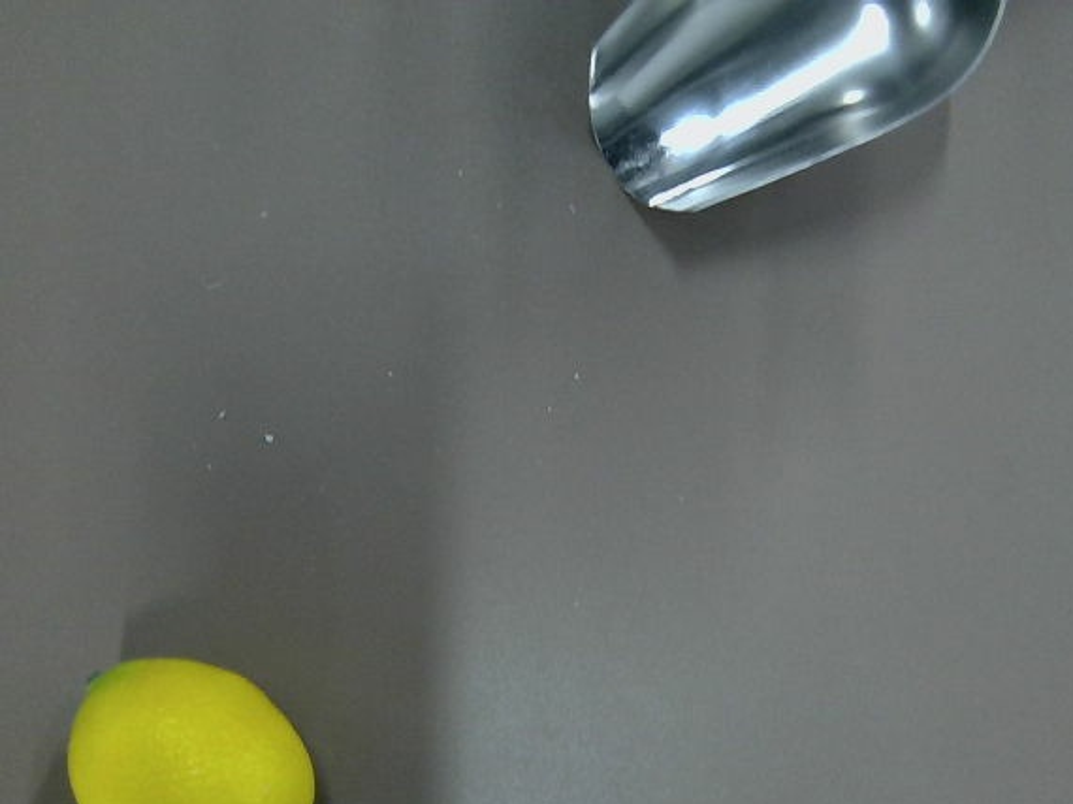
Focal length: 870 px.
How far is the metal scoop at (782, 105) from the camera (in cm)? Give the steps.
Real size ≈ 11.9 cm
Opposite edges: (590, 105), (930, 105)
Size in the image = 930 - 590 = 340 px
Depth = focal length × real size / size in the image = 870 × 11.9 / 340 = 30.4 cm
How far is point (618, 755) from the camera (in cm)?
33.8
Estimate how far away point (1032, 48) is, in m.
0.331
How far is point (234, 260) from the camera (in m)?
0.326
